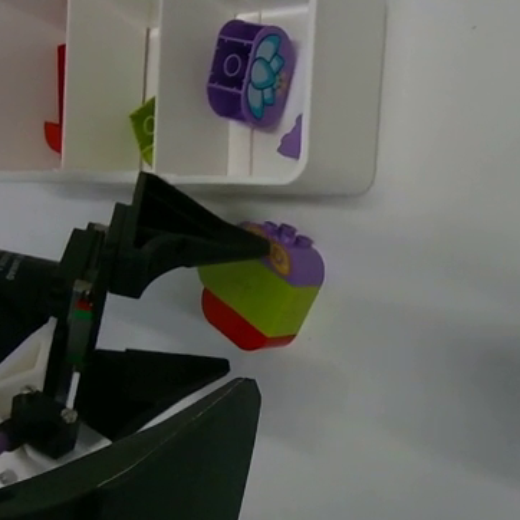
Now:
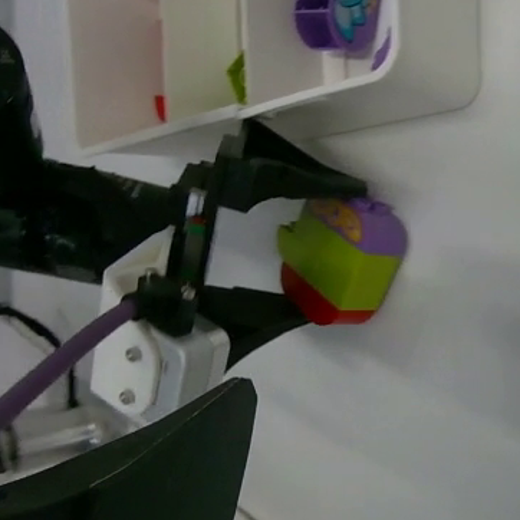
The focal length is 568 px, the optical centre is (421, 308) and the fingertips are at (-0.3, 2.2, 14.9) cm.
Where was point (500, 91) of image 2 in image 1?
[393, 177]
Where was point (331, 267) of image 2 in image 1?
[259, 297]
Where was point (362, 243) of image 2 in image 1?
[289, 276]
